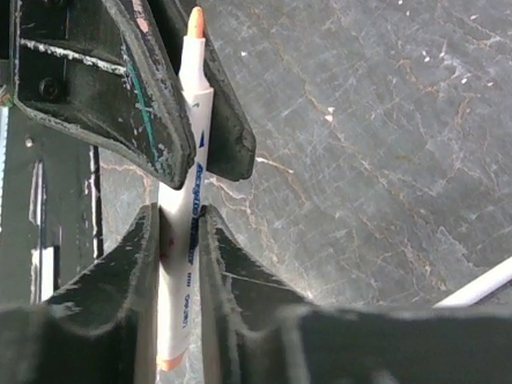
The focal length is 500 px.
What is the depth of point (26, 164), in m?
0.517
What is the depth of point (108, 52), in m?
0.149
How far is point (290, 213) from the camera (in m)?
0.352
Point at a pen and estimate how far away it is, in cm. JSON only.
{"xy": [179, 202], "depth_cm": 13.6}
